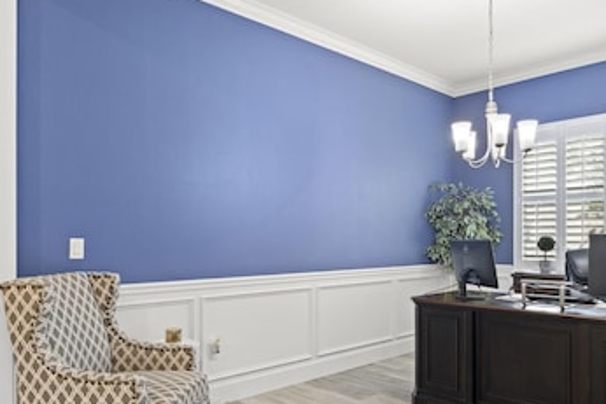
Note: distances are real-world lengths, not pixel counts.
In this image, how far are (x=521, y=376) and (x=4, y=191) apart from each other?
10.7 ft

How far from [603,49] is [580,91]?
42cm

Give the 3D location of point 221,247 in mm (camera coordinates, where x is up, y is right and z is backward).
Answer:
(-365, -617, -3810)

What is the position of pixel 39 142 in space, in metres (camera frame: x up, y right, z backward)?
(0.33, -1.53, -3.02)

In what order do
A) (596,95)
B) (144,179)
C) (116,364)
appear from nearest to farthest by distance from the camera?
(116,364) → (144,179) → (596,95)

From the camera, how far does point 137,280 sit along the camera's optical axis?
335 cm

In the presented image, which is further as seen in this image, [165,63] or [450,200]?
[450,200]

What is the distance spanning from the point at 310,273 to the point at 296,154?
107cm

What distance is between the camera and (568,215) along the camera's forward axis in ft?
16.6

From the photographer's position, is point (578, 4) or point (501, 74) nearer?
point (578, 4)

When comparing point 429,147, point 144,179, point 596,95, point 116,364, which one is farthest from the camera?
point 429,147

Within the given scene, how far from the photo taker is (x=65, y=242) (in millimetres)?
3054

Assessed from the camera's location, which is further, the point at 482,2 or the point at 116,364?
the point at 482,2

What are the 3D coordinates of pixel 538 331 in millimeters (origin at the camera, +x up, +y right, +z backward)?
(-823, 1492, -2962)

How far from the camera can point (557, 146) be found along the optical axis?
17.1 feet

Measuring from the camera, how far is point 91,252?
3.16 m

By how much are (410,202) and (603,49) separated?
2404mm

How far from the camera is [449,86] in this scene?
6.12 meters

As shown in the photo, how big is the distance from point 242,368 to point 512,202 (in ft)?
11.7

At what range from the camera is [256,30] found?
13.8 feet

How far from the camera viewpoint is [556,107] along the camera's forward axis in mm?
5256

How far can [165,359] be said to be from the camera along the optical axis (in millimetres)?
2864

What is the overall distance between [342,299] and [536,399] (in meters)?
2.06
